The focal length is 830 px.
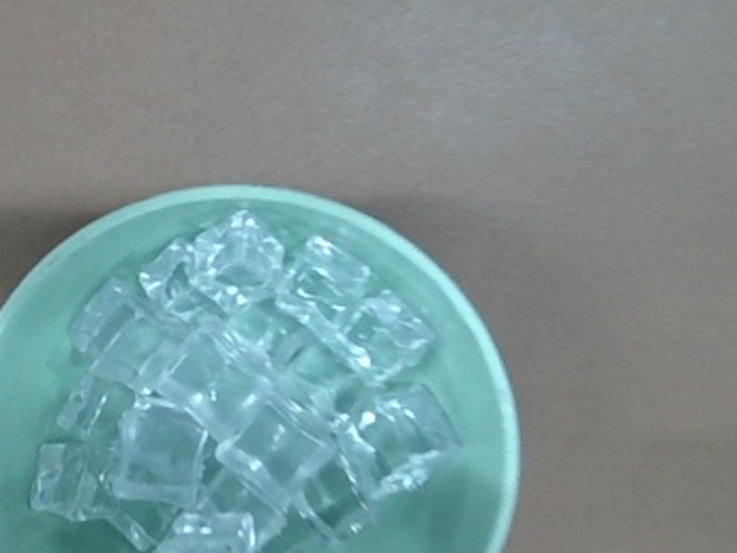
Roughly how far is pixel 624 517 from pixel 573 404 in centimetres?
3.9

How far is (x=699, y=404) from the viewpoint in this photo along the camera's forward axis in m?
0.257

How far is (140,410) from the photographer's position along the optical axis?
0.212 metres

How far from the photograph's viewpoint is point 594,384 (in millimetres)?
253

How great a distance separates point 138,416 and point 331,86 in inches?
4.14

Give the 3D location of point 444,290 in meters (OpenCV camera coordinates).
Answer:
(0.017, 0.003, 0.191)

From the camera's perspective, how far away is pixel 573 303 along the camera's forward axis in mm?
249

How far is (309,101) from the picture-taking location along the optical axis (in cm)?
23.4

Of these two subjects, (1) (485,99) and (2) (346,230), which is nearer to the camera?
(2) (346,230)

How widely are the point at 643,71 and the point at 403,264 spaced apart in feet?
0.323

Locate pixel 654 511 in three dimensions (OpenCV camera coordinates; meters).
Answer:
(0.085, 0.071, 0.260)

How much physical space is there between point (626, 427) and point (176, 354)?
13.5 centimetres

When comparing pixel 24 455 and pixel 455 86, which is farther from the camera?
pixel 455 86

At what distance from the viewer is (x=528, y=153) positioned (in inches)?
9.53

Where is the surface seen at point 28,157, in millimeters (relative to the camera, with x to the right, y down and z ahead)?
(-98, -34, 229)

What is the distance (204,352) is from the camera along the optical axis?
0.211 metres

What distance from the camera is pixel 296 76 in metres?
0.233

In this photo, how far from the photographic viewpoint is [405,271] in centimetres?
19.7

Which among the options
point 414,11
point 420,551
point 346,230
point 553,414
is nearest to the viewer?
point 346,230

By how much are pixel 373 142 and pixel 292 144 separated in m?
0.023

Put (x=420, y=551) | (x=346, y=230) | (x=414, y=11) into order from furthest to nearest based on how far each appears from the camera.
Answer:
(x=414, y=11), (x=420, y=551), (x=346, y=230)

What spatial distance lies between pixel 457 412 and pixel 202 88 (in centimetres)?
11.3

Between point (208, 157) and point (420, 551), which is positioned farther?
point (208, 157)
